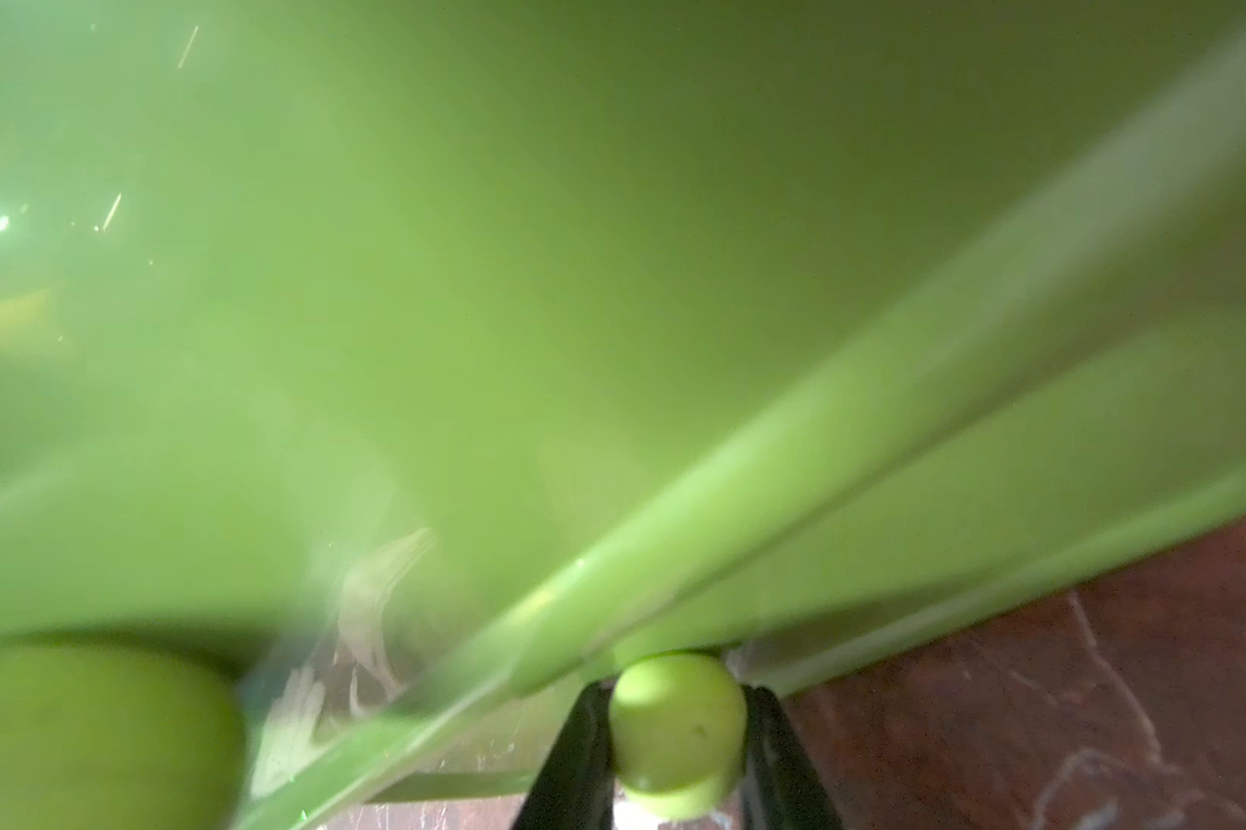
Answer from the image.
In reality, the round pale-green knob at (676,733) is 0.021 m wide.
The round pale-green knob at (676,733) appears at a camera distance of 0.077 m.
